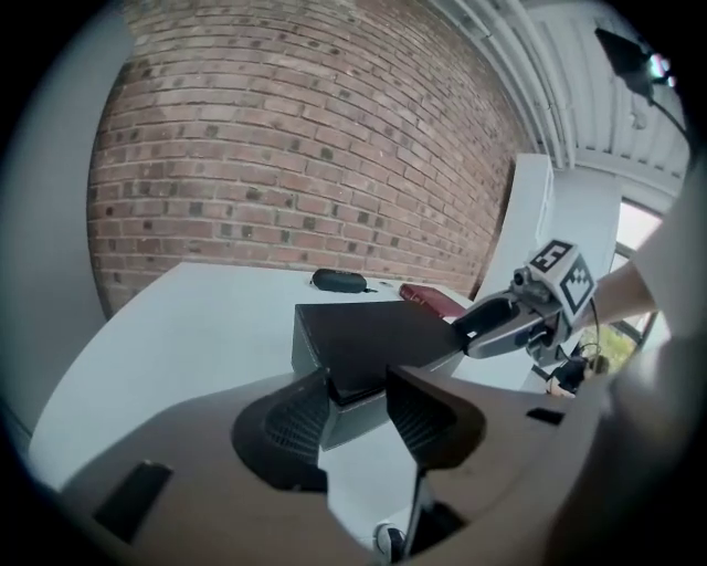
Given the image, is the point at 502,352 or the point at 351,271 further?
the point at 351,271

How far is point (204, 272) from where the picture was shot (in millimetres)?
378

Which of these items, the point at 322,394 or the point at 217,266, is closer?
the point at 322,394

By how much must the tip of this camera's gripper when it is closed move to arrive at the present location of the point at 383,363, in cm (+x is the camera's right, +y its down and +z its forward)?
(1.3, 0.6, 0.5)

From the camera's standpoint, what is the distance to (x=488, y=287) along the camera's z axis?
1.073m

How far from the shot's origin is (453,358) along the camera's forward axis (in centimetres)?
13.9

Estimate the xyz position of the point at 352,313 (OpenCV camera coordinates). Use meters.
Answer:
(-0.002, 0.029, 0.155)

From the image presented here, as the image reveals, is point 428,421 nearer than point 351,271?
Yes

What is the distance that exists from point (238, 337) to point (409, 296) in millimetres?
471

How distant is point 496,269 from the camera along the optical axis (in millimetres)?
1024

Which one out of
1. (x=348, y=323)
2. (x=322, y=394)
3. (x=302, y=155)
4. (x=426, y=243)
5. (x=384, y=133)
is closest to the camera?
(x=322, y=394)

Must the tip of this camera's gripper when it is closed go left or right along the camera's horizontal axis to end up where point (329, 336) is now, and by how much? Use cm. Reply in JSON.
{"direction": "left", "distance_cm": 2.8}

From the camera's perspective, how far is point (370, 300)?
1.608 ft

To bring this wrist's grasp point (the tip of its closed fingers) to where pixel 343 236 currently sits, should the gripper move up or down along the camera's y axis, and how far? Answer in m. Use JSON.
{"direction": "up", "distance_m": 0.228}

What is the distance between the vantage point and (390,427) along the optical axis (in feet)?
0.503

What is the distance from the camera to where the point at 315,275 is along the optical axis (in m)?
0.455

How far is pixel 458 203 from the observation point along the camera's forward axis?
780mm

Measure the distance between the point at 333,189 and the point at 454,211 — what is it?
0.680 metres

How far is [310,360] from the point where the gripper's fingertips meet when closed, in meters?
0.042

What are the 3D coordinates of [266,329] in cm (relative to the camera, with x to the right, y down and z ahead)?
(-15.3, 8.1, 26.3)

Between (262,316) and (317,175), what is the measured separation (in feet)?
1.494

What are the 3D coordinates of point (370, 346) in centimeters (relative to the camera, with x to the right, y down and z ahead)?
(1.2, 5.0, 12.6)

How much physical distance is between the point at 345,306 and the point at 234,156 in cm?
55.1

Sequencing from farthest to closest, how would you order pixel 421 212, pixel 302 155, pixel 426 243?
pixel 426 243, pixel 421 212, pixel 302 155

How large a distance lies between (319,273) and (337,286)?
6.2 cm

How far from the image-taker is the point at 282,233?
19.98 inches

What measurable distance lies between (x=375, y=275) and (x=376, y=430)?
2.047 feet
